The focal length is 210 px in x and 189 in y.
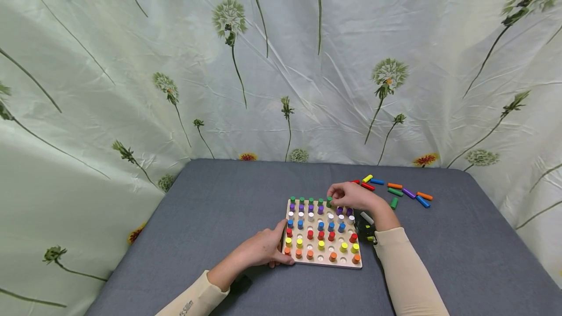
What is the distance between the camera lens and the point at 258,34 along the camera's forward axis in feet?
1.573

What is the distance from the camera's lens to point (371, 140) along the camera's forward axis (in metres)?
0.662

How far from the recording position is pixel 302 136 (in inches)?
26.65

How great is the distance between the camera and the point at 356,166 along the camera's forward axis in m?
0.740

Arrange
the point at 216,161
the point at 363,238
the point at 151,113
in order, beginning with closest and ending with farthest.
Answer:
the point at 363,238 → the point at 151,113 → the point at 216,161

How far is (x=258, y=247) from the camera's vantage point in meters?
0.436

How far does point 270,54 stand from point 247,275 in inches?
23.14

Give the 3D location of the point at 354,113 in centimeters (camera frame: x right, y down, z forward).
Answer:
(20.6, -14.6, 59.8)

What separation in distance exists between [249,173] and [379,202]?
437 mm

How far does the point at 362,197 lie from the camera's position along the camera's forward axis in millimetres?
493

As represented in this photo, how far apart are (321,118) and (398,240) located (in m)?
0.405

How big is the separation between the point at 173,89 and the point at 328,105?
45.5cm

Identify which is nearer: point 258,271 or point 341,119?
point 258,271

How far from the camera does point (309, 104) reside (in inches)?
23.66

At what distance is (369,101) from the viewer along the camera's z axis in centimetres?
55.6

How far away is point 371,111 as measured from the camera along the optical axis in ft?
1.894

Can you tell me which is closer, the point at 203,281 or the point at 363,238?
the point at 203,281

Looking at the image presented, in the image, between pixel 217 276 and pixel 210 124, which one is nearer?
pixel 217 276

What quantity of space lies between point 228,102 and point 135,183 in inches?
13.92

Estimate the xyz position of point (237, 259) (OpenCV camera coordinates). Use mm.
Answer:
(-93, 224, 410)

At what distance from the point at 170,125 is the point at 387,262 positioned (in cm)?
75.5

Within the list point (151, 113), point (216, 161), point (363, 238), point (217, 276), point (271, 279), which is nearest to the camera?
point (217, 276)

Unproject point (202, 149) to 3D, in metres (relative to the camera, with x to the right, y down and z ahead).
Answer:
(-0.303, -0.038, 0.765)
